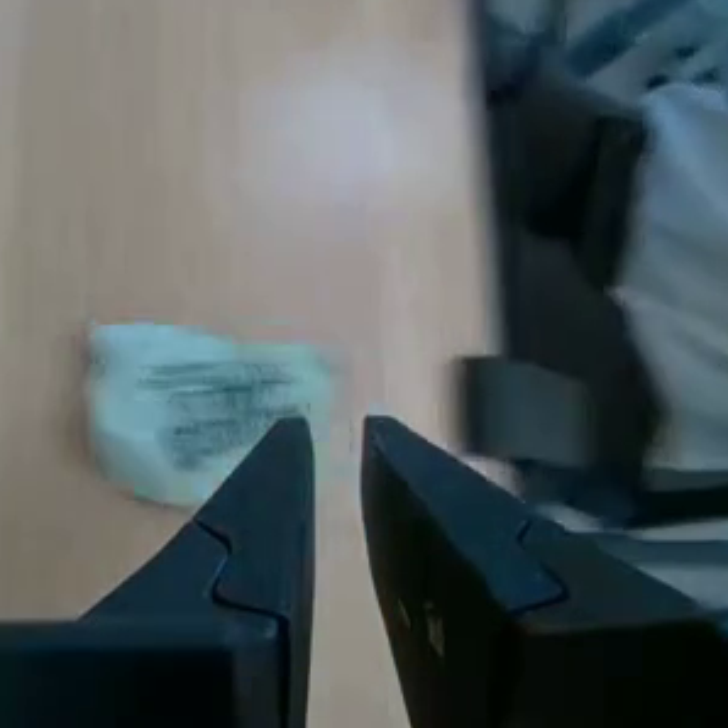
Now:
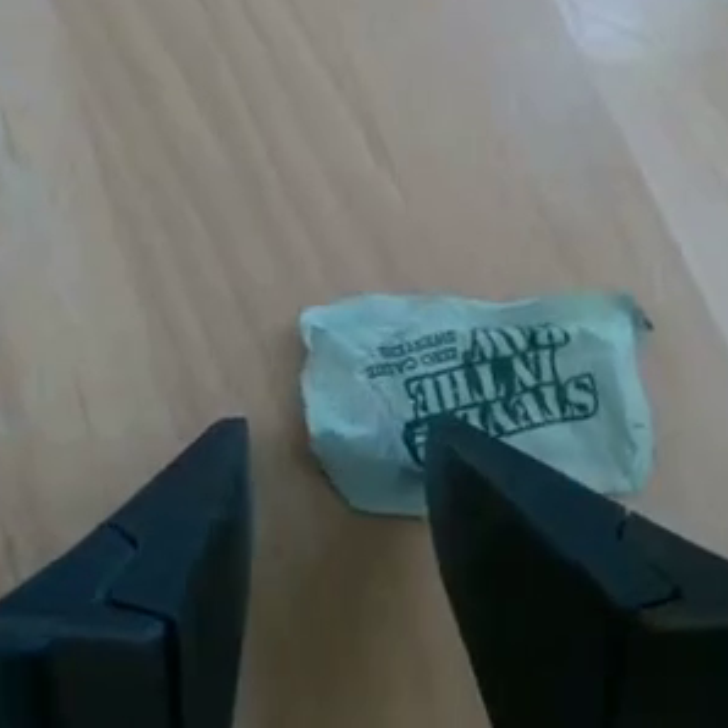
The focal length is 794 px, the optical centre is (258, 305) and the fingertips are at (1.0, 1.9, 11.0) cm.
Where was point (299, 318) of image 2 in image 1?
[90, 332]
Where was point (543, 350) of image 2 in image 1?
[274, 385]
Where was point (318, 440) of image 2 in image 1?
[100, 436]
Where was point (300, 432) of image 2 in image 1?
[80, 425]
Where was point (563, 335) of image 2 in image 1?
[289, 376]
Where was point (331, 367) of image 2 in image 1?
[116, 378]
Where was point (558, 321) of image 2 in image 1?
[287, 365]
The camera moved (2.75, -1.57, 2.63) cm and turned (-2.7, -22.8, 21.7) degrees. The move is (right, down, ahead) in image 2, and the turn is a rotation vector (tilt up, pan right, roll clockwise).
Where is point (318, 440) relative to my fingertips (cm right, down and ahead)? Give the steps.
Match in image 1: (100, 436)
Lens distortion: small
Corrected for the turn = (100, 436) rotated by (2.7, 22.8, -21.7) degrees = (466, 389)
Parallax in x = 466 - 318 = 148 px
Pixels from centre = 466 - 258 = 208 px
Depth = (focal length * move right - pixels from centre * move ahead) / parallax = (794 * 2.75 - 208 * 2.63) / 148 = (2183.5 - 547.04) / 148 = 1636.46 / 148 = 11.1 cm
Right of the camera = (x - centre x) * depth / focal length = (318 - 258) * 11.1 / 794 = 0.8 cm
Down from the camera = (y - centre y) * depth / focal length = (440 - 305) * 11.1 / 794 = 1.9 cm
Offset = (right, down, depth) - fingertips = (0.8, 1.9, 11.1) - (1.0, 1.9, 11.0) = (-0.2, 0.0, 0.1) cm
Between the fingers? yes
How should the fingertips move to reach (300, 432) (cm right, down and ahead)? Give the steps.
Match in image 1: (80, 425)
Lens distortion: small
Corrected for the turn = (80, 425) rotated by (2.7, 22.8, -21.7) degrees = (443, 385)
Parallax in x = 443 - 300 = 143 px
Pixels from centre = 443 - 258 = 185 px
Depth = (focal length * move right - pixels from centre * move ahead) / parallax = (794 * 2.75 - 185 * 2.63) / 143 = (2183.5 - 486.55) / 143 = 1696.95 / 143 = 11.9 cm
Right of the camera = (x - centre x) * depth / focal length = (300 - 258) * 11.9 / 794 = 0.6 cm
Down from the camera = (y - centre y) * depth / focal length = (432 - 305) * 11.9 / 794 = 1.9 cm
Offset = (right, down, depth) - fingertips = (0.6, 1.9, 11.9) - (1.0, 1.9, 11.0) = (-0.4, 0.0, 0.9) cm
Between the fingers? maybe
